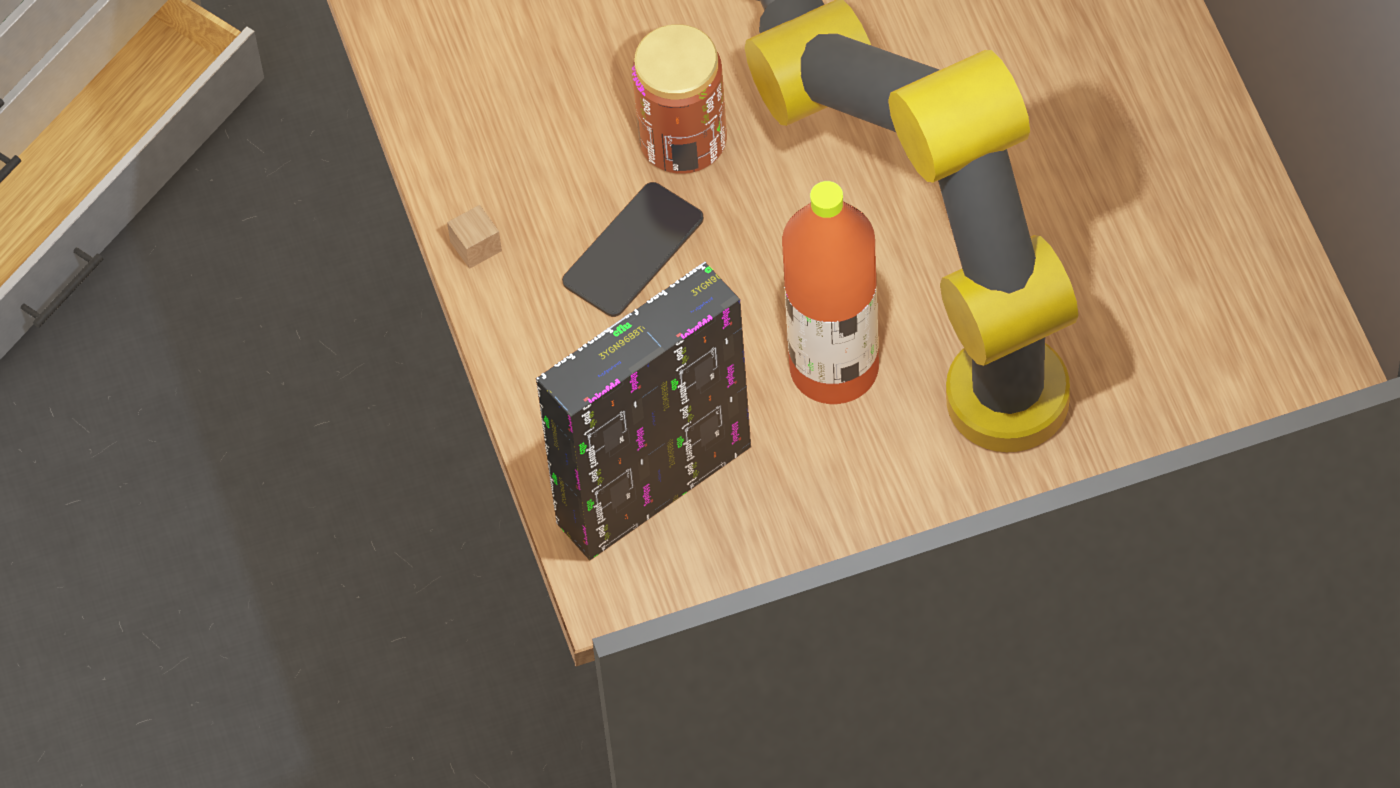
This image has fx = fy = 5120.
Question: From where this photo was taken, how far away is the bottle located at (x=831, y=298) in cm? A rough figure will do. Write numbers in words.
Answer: Four hundred eighty-four centimetres

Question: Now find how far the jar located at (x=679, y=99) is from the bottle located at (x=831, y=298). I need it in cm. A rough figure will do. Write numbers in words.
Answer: Thirty-two centimetres

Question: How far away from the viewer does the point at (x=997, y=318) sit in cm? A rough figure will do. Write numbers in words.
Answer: Four hundred seventy-nine centimetres

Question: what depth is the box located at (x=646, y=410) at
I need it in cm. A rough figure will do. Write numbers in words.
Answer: Four hundred seventy-eight centimetres

